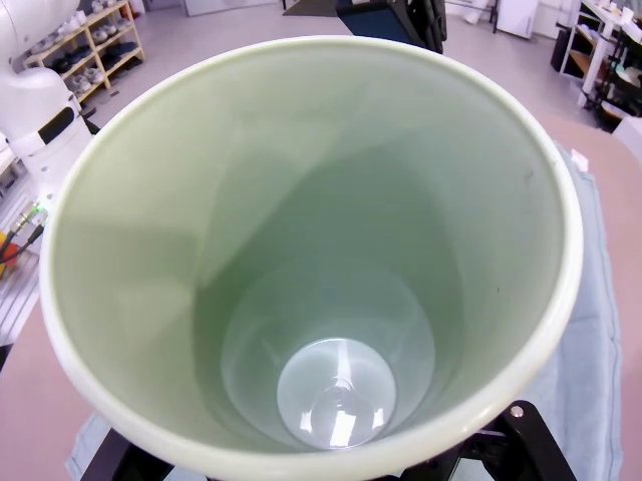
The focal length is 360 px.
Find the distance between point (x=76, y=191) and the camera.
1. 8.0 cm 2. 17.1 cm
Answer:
1
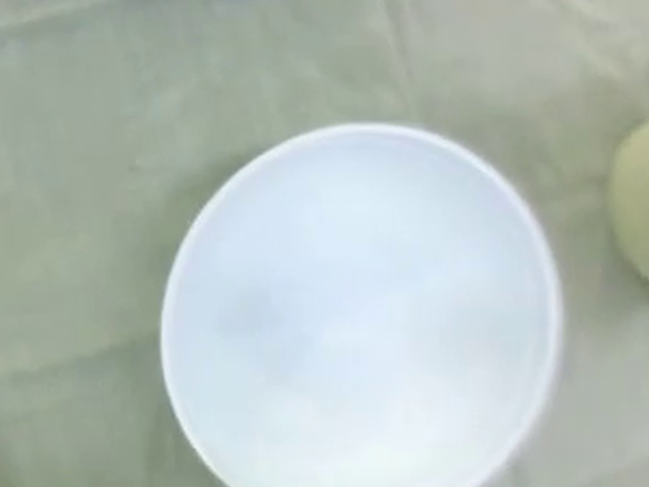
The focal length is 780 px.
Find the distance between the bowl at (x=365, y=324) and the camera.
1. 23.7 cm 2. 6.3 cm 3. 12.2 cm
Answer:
1
